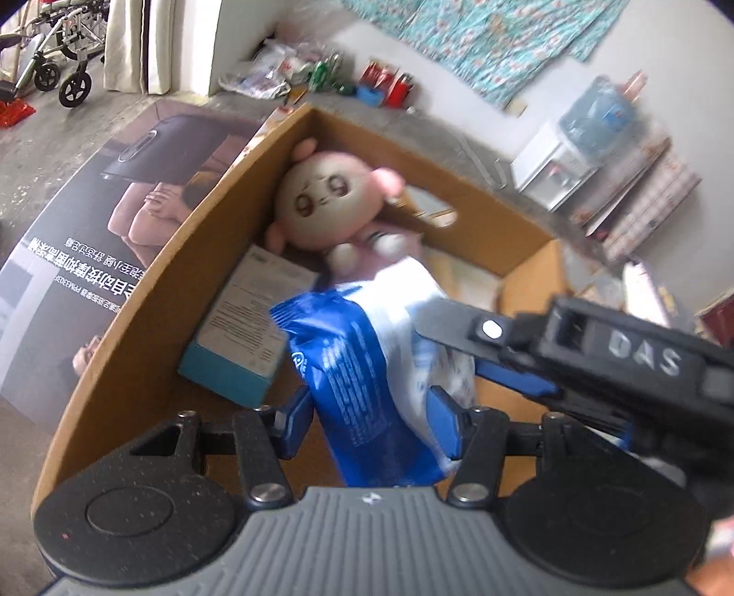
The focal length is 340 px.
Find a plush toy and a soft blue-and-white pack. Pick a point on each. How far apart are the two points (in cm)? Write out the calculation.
Plush toy: at (321, 202), depth ≈ 28.1 cm
Soft blue-and-white pack: at (349, 367), depth ≈ 13.5 cm
Offset in the image plane ≈ 12.1 cm
Depth offset = 28.1 - 13.5 = 14.6 cm
Total distance = √(offset in the image plane² + depth offset²) = √(12.1² + 14.6²) = 19.0 cm
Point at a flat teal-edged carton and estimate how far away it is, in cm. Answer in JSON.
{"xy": [239, 335], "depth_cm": 25.5}
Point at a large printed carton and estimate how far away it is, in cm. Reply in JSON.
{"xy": [92, 206], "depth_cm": 31.4}
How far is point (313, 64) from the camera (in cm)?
126.0
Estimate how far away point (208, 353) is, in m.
0.239
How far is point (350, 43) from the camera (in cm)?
132.3
